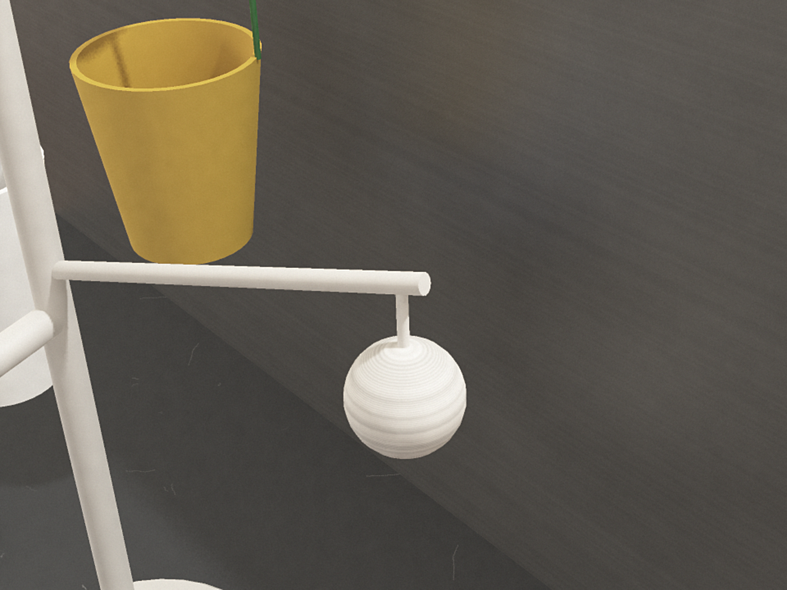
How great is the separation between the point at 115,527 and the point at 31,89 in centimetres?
52.2

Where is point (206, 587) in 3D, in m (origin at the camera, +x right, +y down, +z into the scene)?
(-0.098, 0.153, 0.636)

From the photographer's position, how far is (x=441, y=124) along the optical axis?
566 mm

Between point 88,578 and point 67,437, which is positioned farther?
point 88,578

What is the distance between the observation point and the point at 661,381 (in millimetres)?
517

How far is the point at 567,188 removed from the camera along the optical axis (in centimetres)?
51.6

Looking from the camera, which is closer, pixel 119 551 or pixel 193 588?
pixel 119 551

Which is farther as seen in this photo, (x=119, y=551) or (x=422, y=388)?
(x=119, y=551)

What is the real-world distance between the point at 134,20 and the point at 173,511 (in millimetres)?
308

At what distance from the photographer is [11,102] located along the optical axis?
0.412 metres

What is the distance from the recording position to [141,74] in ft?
1.935

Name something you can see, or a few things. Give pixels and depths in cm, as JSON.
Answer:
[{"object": "ball", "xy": [404, 397], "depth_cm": 37.3}]

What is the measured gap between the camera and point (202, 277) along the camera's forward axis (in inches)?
16.11

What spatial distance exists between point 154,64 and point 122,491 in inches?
10.52

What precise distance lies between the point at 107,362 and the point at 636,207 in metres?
0.457

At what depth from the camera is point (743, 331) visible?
18.51 inches

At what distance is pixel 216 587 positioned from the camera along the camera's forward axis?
0.639 meters

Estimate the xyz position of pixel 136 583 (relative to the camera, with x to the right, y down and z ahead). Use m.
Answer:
(-0.136, 0.152, 0.639)
